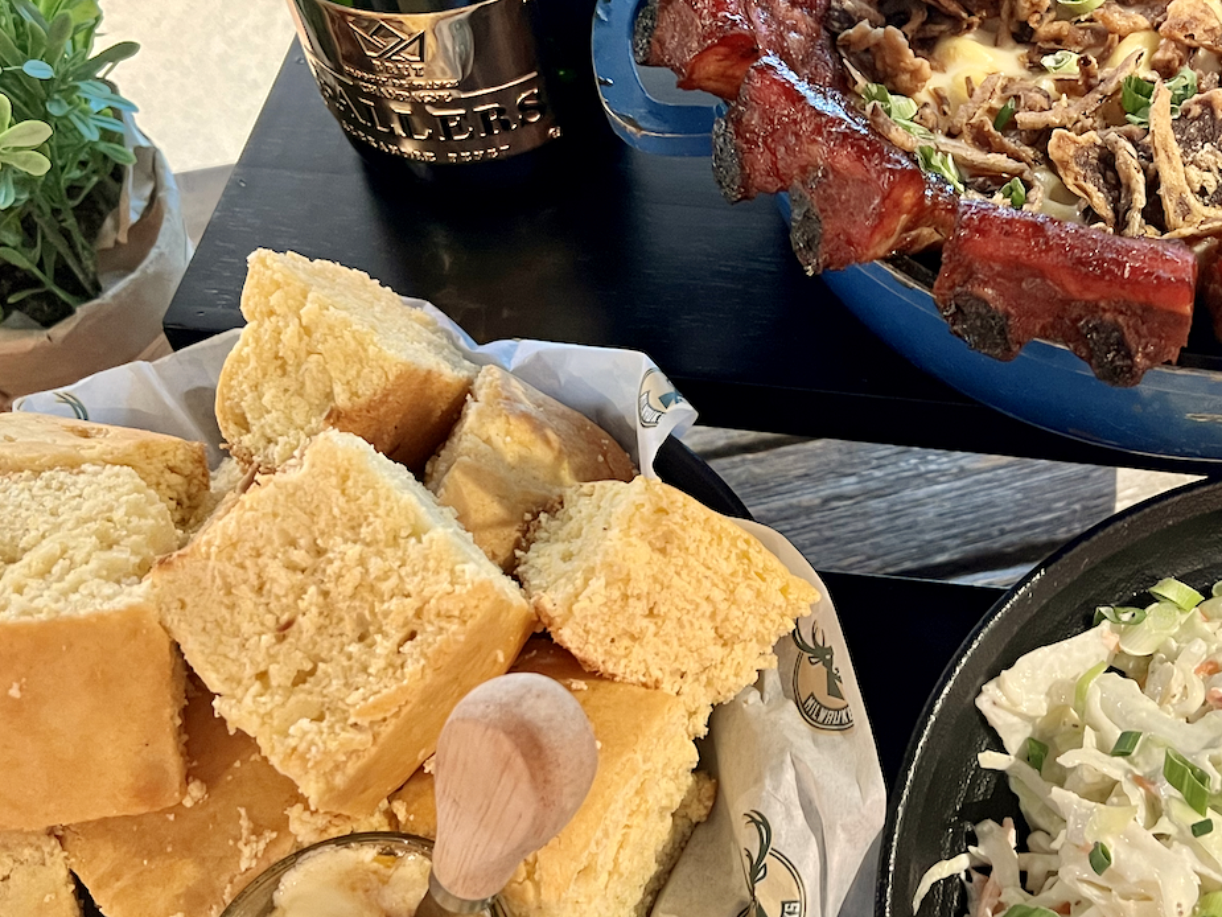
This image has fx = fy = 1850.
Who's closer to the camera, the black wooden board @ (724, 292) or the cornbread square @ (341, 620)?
the cornbread square
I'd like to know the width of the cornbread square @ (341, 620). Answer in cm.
6 cm
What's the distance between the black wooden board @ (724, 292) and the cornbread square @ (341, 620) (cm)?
14 cm
